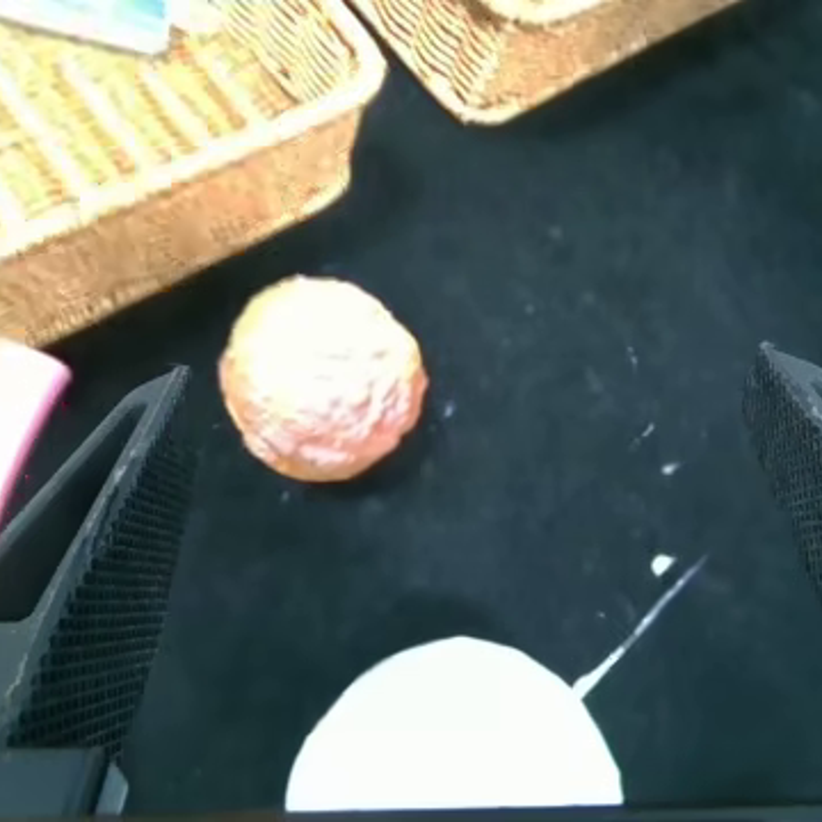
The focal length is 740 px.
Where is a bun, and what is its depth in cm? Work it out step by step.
Position in the image: (325, 377)
Edges: (244, 305), (389, 451)
Size in pixels = sqrt((389 - 244)**2 + (451 - 305)**2) = 206 px
True size ~ 7.4 cm
Depth = focal length * true size / size in pixels = 740 * 7.4 / 206 = 26.6 cm
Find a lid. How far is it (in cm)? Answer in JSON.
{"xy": [450, 731], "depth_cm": 22.6}
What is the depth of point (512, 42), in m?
0.342
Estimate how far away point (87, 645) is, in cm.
8.2
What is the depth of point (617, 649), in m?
0.287
